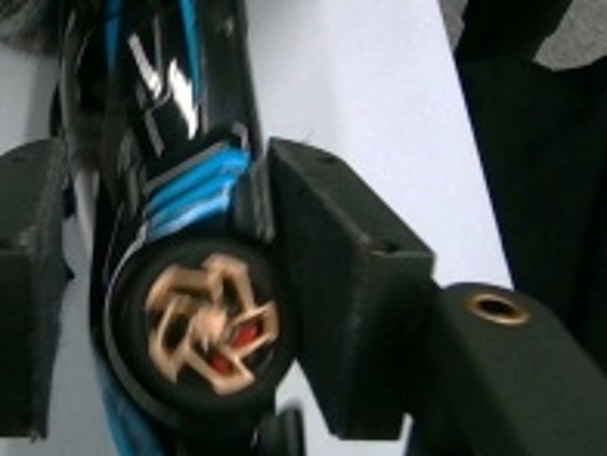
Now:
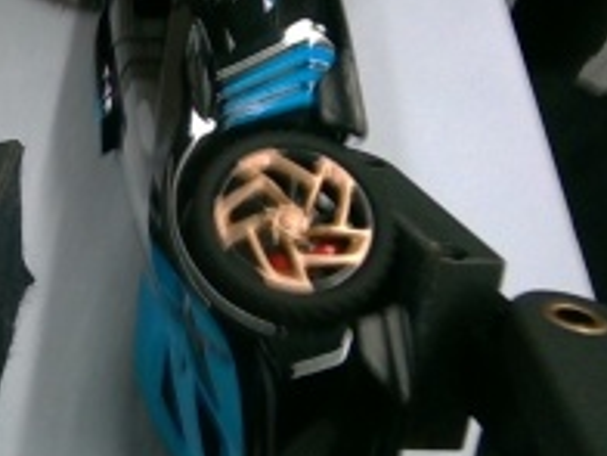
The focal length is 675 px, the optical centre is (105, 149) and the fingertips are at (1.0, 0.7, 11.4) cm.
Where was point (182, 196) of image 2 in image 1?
[116, 304]
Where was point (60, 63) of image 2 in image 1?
[25, 109]
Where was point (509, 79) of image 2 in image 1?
[447, 107]
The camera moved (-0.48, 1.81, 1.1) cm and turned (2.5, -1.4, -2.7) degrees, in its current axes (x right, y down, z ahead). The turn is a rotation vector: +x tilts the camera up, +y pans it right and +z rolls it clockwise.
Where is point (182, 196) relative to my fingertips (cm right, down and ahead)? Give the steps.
Match in image 1: (116, 304)
Lens distortion: small
Without the rotation = (116, 304) rotated by (-2.5, 1.4, 2.7) degrees = (125, 336)
Disparity in y = 336 - 196 = 140 px
Pixels from centre = 336 - 149 = 187 px
Depth = (focal length * move down - pixels from centre * move ahead) / disparity = (675 * 1.81 - 187 * 1.1) / 140 = (1221.75 - 205.7) / 140 = 1016.05 / 140 = 7.3 cm
Right of the camera = (x - centre x) * depth / focal length = (182 - 105) * 7.3 / 675 = 0.8 cm
Down from the camera = (y - centre y) * depth / focal length = (196 - 149) * 7.3 / 675 = 0.5 cm
Offset = (right, down, depth) - fingertips = (0.8, 0.5, 7.3) - (1.0, 0.7, 11.4) = (-0.2, -0.2, -4.1) cm
Is that point where the fingertips would close? maybe
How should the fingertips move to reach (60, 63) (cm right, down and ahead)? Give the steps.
Match in image 1: (25, 109)
Lens distortion: small
Without the rotation = (25, 109) rotated by (-2.5, 1.4, 2.7) degrees = (43, 135)
Disparity in y = 135 - 63 = 72 px
Pixels from centre = 135 - 149 = -14 px
Depth = (focal length * move down - pixels from centre * move ahead) / disparity = (675 * 1.81 - (-14) * 1.1) / 72 = (1221.75 - (-15.4)) / 72 = 1237.15 / 72 = 17.2 cm
Right of the camera = (x - centre x) * depth / focal length = (60 - 105) * 17.2 / 675 = -1.1 cm
Down from the camera = (y - centre y) * depth / focal length = (63 - 149) * 17.2 / 675 = -2.2 cm
Offset = (right, down, depth) - fingertips = (-1.1, -2.2, 17.2) - (1.0, 0.7, 11.4) = (-2.1, -2.9, 5.8) cm
Is that point where the fingertips would close? no
